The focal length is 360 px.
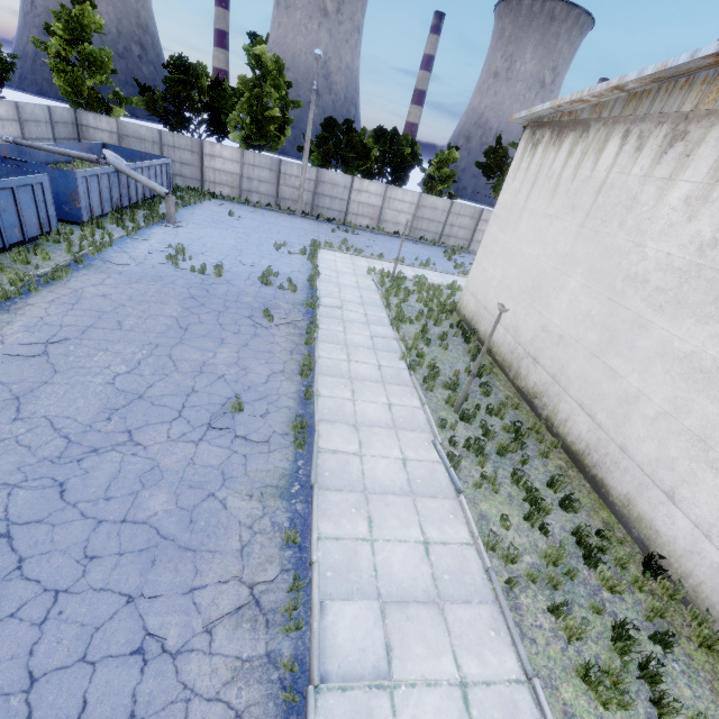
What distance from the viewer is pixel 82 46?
978 inches

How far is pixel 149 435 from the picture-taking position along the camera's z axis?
7.21 m

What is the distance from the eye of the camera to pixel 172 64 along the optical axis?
27938 mm

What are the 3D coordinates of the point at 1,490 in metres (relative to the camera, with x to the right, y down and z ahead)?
(-5.63, 2.06, 5.66)

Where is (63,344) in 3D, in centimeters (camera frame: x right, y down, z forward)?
(-743, -38, 902)

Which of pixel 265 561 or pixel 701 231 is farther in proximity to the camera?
pixel 701 231

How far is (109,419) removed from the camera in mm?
7324

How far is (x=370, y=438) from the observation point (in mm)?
8562

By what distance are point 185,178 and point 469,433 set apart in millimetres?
29606

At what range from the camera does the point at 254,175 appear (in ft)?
93.6

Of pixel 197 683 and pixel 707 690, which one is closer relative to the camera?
pixel 197 683

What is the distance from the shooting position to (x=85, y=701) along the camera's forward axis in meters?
3.95

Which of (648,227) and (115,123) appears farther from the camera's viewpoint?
(115,123)

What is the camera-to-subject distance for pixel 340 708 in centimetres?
436

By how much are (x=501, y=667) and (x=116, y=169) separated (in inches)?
939

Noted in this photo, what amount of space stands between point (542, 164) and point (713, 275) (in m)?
7.75

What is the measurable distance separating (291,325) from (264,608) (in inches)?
354

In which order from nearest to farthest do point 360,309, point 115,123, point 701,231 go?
point 701,231 < point 360,309 < point 115,123

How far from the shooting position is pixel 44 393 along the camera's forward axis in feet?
24.7

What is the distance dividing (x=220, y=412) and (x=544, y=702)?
7.32 m

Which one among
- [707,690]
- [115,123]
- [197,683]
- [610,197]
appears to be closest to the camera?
[197,683]

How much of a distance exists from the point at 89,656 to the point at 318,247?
19970 millimetres

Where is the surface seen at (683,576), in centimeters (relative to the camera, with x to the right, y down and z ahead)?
(601, 403, 667)
